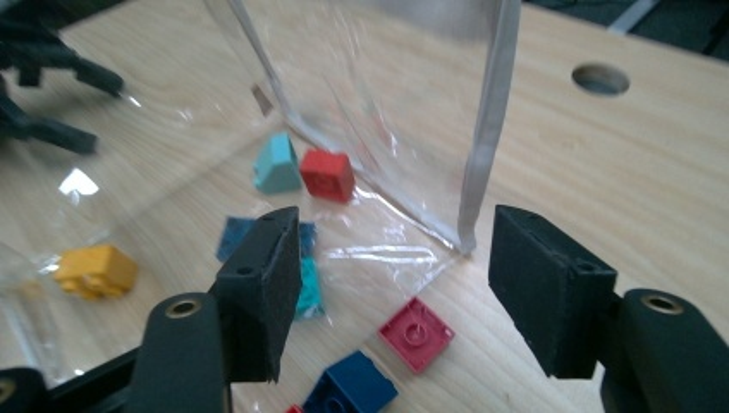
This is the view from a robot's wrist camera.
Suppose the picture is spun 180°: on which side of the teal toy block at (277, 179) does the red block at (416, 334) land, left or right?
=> left
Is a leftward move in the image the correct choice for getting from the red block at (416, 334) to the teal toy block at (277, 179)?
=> yes
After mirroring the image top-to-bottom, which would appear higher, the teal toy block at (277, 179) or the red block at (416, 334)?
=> the red block
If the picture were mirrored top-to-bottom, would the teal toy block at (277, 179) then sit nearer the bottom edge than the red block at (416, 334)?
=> yes
